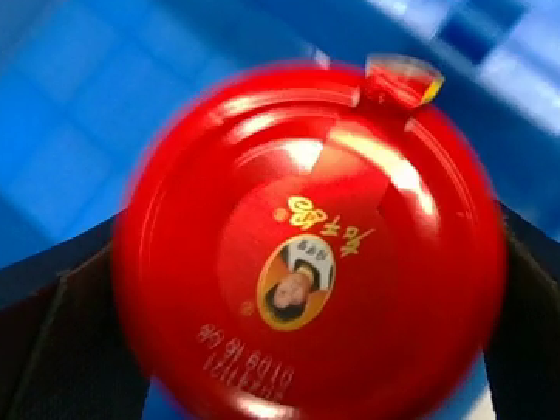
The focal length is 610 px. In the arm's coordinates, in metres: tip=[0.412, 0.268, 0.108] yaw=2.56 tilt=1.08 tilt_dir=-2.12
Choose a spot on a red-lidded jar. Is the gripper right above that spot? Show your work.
Red-lidded jar: pixel (311, 261)
Spot straight below the gripper: (322, 202)
Offset right in the image ≈ 0.004 m
Offset up in the image ≈ -0.013 m
Image right, in the arm's axes = (cos(yaw), sin(yaw)) = (cos(2.56), sin(2.56)) = (-0.836, 0.549)
Image up, in the arm's axes = (-sin(yaw), cos(yaw)) = (-0.549, -0.836)
Move = offset right * image right + offset up * image up = 0.004 * (-0.836, 0.549) + (-0.013) * (-0.549, -0.836) = (0.004, 0.013) m
Goal = tip + move = (0.412, 0.268) + (0.004, 0.013) = (0.416, 0.281) m
Length of the move = sqrt(0.004^2 + 0.013^2) = 0.014 m
Lined up (within 0.02 m)? 0.014 < 0.02, so yes
